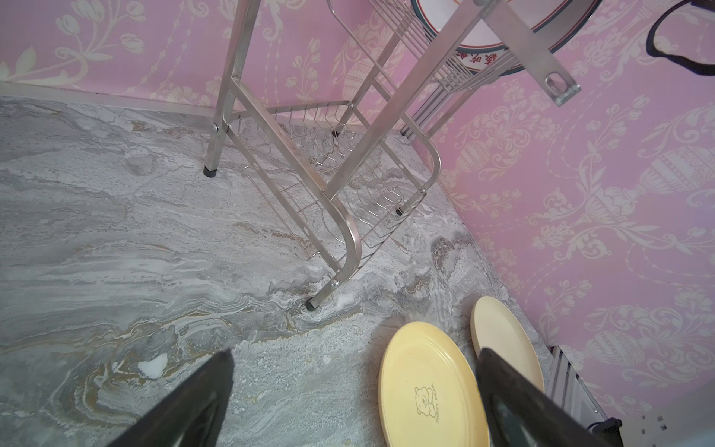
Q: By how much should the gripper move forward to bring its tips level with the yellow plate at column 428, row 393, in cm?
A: 16.3 cm
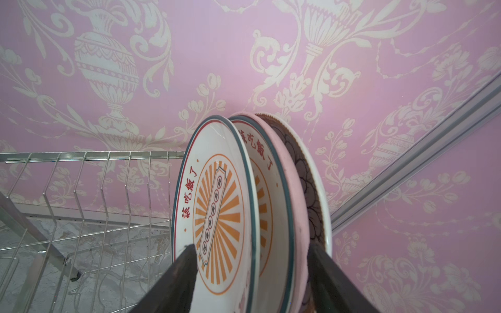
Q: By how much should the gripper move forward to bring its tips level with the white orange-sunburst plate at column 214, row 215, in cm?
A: 7.8 cm
